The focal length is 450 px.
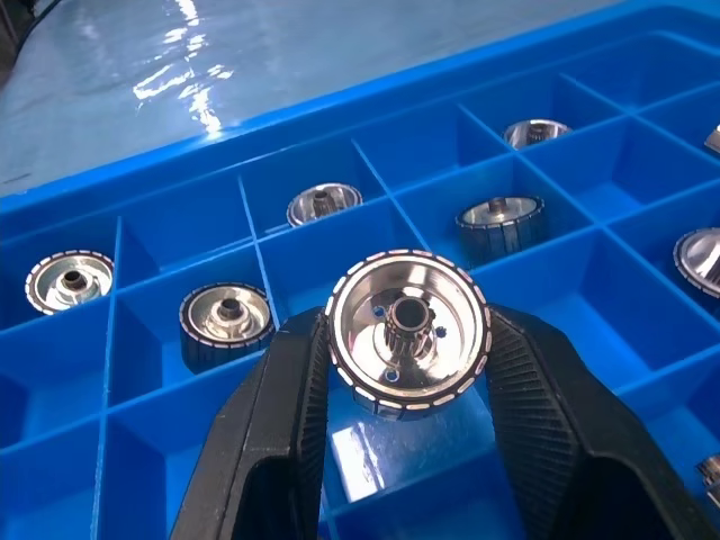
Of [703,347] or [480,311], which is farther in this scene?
[703,347]

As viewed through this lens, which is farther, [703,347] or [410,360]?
[703,347]

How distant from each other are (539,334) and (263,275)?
94 mm

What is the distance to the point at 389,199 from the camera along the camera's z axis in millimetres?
158

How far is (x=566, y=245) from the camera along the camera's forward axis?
0.138 metres

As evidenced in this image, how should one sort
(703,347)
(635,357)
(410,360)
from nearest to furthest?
1. (410,360)
2. (703,347)
3. (635,357)

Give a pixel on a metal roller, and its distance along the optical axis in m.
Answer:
(407, 329), 0.089 m

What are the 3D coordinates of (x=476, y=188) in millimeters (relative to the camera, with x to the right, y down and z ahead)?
(47, -30, 169)

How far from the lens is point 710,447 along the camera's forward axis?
0.396ft

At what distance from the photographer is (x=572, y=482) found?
6.1 cm

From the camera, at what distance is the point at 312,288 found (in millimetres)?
172

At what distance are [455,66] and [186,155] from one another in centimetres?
11.1

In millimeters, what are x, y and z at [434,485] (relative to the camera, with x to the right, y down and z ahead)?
(19, 49, 100)

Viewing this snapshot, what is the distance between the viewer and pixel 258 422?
0.209 ft

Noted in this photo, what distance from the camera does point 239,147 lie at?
0.561ft

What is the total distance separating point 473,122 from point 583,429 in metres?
0.147

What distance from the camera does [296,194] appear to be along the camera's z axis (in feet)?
0.617

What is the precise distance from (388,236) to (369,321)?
2.87 inches
